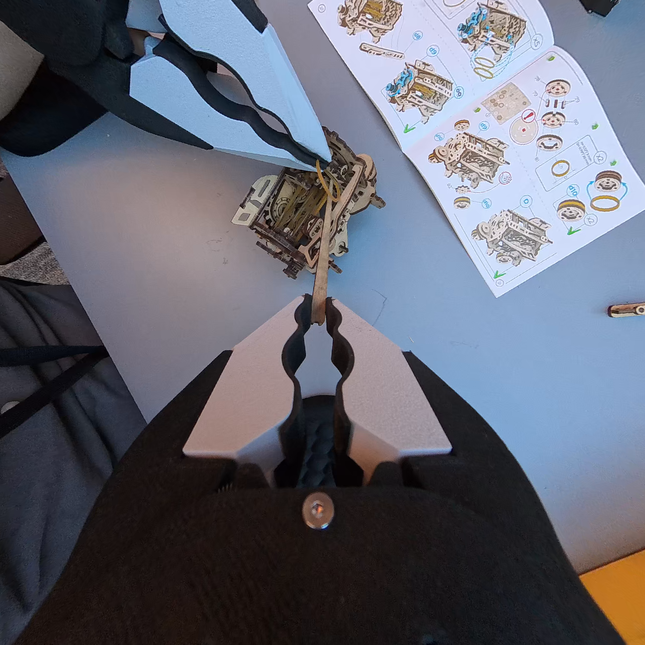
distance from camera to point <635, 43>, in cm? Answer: 21.4
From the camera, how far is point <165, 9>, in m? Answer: 0.109
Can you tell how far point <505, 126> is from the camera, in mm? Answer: 222
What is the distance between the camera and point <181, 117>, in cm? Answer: 13.9
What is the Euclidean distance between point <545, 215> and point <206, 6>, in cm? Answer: 26.5
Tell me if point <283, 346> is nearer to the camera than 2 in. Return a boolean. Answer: False
